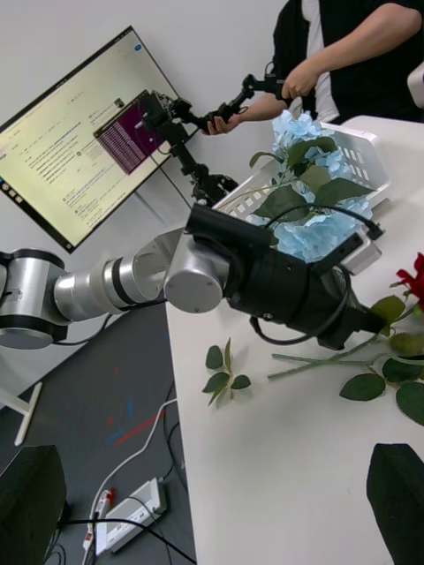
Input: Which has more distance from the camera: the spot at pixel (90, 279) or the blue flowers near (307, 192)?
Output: The blue flowers near (307, 192).
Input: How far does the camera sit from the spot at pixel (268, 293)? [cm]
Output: 39.4 cm.
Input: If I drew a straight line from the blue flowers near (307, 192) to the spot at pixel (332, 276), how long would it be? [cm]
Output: 30.3 cm.
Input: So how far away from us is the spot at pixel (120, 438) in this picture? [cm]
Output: 191.3 cm.
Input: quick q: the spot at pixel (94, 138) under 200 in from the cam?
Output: Yes.
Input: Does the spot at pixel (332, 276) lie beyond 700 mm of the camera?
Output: No.
